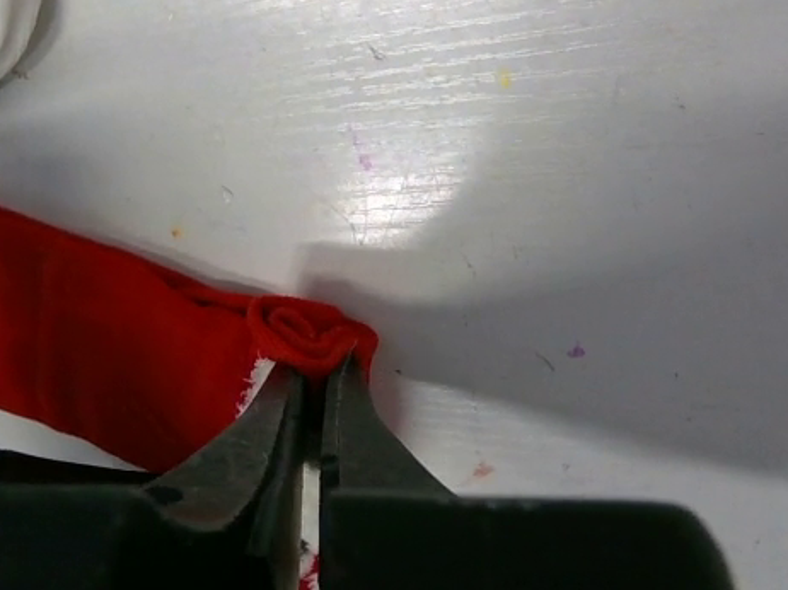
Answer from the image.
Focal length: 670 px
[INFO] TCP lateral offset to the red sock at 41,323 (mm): 82 left
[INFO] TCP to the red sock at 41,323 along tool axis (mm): 34
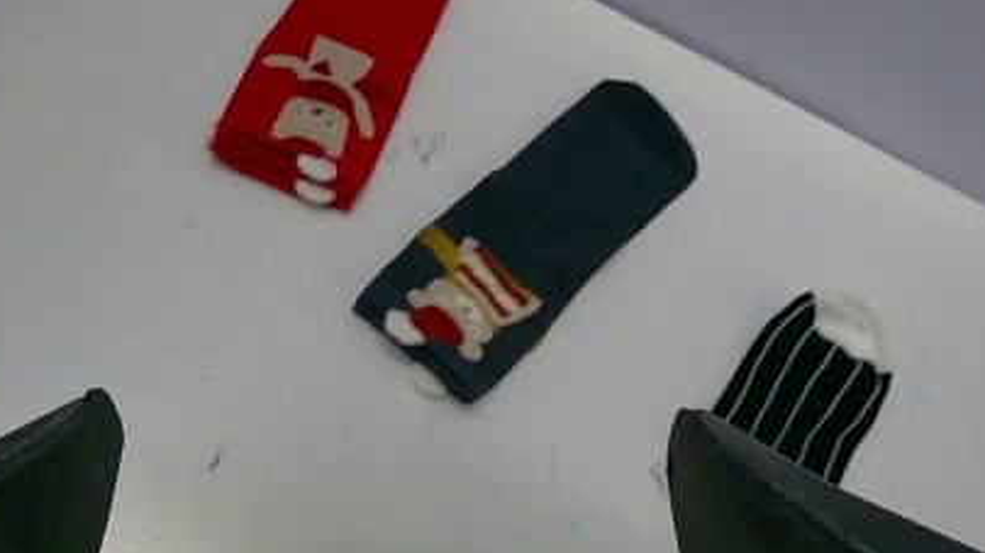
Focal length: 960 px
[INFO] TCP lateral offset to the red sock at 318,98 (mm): 59 left
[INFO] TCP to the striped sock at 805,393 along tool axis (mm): 224
